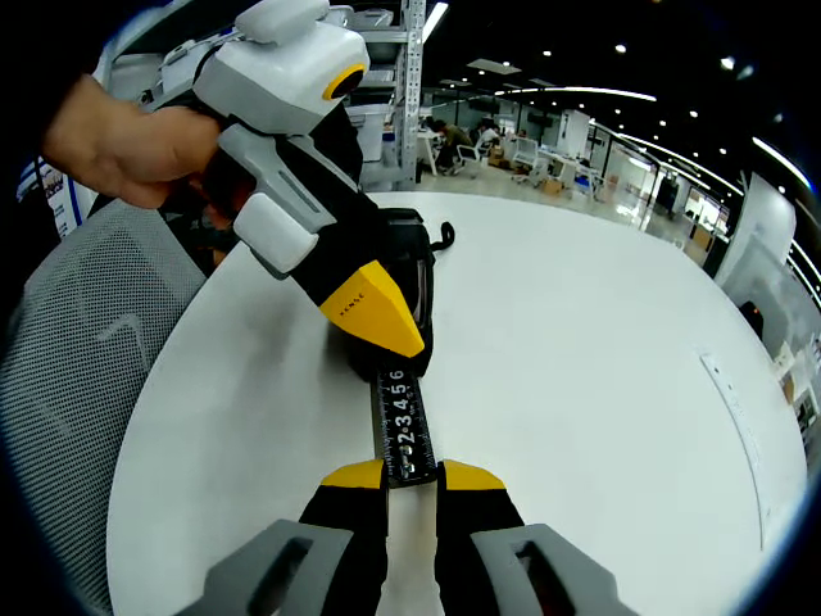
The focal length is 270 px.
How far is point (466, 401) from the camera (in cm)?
16.2
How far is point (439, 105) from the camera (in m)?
3.99
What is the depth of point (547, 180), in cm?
345.2
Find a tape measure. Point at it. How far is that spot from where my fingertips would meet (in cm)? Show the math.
Where the fingertips would meet: pixel (422, 451), depth ≈ 12.5 cm
Tape measure: pixel (408, 458), depth ≈ 11.1 cm
Forward = object depth − fingertip depth = 11.1 − 12.5 = -1.4 cm
Right of the fingertips ≈ -0.7 cm
Down from the fingertips ≈ -0.4 cm
Distance = √(forward² + right² + down²) = √((-1.4)² + (-0.7)² + (-0.4)²) = 1.6 cm
